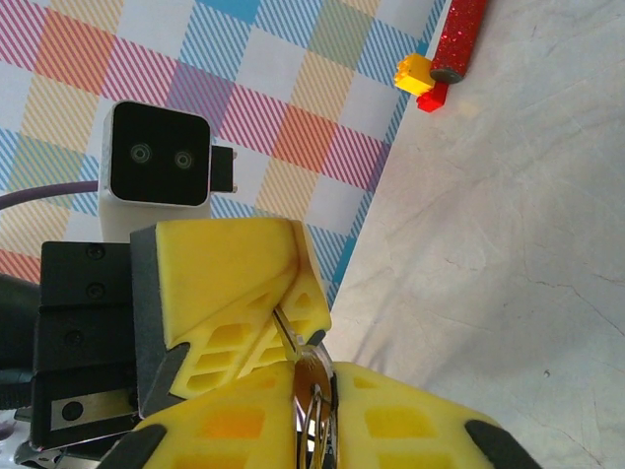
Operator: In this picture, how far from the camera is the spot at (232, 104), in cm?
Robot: Approx. 59.1 centimeters.
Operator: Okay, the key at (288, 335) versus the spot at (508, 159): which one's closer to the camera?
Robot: The key at (288, 335).
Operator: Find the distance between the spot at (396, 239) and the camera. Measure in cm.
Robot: Approx. 49.3 centimeters.
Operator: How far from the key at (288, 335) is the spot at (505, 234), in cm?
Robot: Approx. 28.6 centimeters.
